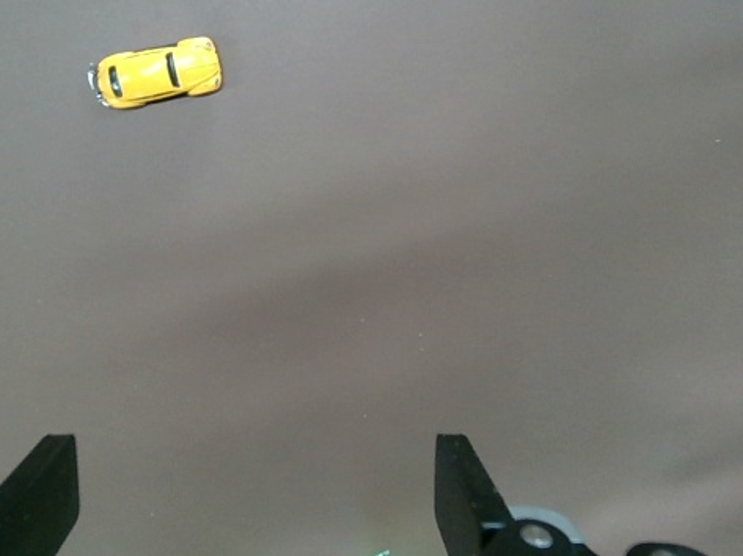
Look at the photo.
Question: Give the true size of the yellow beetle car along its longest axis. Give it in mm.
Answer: 117mm

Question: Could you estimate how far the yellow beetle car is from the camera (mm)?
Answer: 515mm

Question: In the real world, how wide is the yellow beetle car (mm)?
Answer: 42mm

